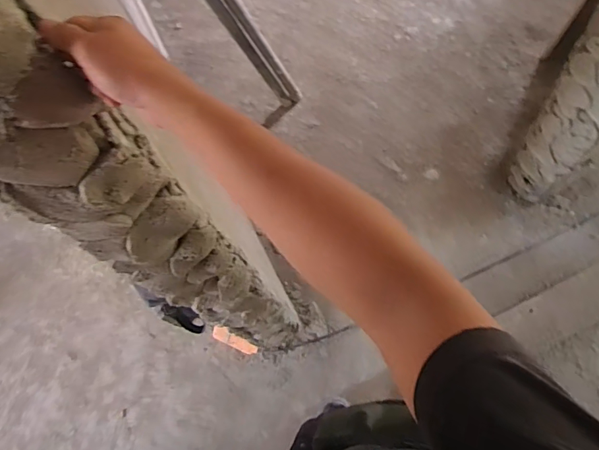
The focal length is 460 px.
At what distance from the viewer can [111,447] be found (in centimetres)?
164.8

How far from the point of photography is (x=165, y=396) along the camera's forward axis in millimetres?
1671

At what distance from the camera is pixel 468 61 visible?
1.90m

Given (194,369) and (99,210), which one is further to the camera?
(194,369)

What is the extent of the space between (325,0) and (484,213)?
49.95 inches

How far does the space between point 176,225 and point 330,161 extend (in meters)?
1.21

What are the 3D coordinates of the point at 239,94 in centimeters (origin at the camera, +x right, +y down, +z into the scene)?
(-26.7, -58.5, 204.1)

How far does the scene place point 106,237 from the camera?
0.62 metres

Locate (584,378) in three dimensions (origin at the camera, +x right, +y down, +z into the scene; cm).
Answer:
(90.6, 48.6, 145.3)

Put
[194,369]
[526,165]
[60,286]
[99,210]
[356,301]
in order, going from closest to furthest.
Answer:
[356,301]
[99,210]
[526,165]
[194,369]
[60,286]

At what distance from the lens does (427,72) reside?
1917mm

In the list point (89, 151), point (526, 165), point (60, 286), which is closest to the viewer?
point (89, 151)

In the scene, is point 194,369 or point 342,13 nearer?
point 194,369

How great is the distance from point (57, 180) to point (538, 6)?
85.61 inches

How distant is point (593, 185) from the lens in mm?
1644

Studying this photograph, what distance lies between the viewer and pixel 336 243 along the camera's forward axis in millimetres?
361

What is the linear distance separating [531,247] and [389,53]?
1.00 meters

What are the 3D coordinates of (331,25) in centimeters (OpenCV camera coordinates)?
(14.9, -91.5, 208.6)

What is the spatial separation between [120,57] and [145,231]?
0.33 meters

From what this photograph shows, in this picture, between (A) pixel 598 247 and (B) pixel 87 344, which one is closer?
(A) pixel 598 247

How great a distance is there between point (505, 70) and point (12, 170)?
190.8 cm

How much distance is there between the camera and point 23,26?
0.35 meters

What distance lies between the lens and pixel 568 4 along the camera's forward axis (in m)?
1.96
